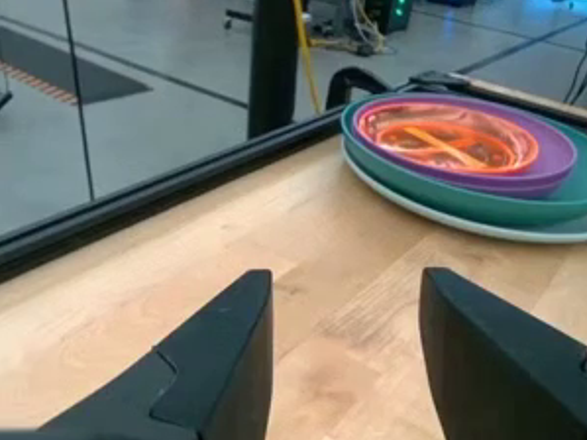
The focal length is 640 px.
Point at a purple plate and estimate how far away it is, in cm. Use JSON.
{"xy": [525, 185], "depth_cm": 49.3}
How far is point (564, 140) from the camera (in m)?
0.573
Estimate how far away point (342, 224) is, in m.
0.494
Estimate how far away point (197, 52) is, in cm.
426.1
